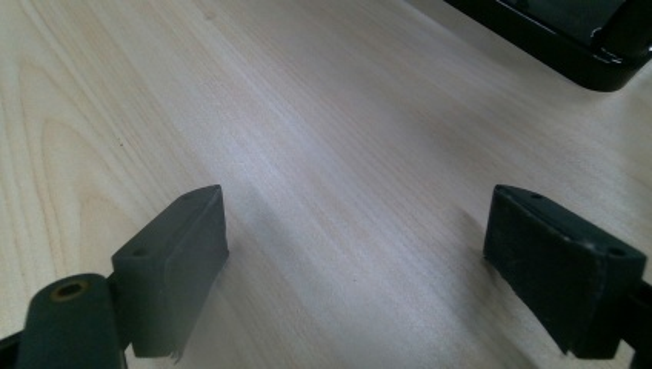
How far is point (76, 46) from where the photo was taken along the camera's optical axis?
150 mm

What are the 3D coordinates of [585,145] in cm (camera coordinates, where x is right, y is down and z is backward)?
(9.4, -1.4, -12.0)

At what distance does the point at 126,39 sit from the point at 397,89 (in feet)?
0.408

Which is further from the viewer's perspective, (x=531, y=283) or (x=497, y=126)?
(x=497, y=126)

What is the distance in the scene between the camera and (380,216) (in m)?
0.108

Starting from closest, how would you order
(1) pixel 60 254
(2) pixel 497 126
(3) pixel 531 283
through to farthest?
(3) pixel 531 283 → (1) pixel 60 254 → (2) pixel 497 126

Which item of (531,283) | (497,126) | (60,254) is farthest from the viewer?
(497,126)

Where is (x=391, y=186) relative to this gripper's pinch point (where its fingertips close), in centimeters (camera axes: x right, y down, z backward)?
(1.3, -0.6, -0.1)

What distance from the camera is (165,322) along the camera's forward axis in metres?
0.061

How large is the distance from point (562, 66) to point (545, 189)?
6.0 centimetres

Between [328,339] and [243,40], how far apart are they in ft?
0.418

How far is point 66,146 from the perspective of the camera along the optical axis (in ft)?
0.404

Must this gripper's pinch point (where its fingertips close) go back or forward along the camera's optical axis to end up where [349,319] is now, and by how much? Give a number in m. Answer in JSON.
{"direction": "back", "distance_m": 0.019}

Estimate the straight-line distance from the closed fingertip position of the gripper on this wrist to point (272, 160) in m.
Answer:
0.032

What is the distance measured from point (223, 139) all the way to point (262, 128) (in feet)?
0.048

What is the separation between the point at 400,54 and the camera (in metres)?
0.144

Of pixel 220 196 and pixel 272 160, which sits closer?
pixel 220 196

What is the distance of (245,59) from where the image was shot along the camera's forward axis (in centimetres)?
14.4

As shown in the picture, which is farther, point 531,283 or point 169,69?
point 169,69

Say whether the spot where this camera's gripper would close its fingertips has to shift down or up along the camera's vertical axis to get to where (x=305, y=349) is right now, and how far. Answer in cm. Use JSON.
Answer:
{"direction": "down", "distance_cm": 3.8}

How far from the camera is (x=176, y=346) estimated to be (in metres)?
0.064

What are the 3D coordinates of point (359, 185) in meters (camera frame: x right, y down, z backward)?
(0.011, 0.000, -0.113)

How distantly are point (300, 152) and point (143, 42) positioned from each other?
3.78 inches

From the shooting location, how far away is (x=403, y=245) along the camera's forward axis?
0.103 metres

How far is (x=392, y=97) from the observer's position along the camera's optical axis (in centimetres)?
13.2

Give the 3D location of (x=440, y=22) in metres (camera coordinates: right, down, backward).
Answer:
(0.053, -0.075, -0.154)

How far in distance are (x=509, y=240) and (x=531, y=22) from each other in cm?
10.6
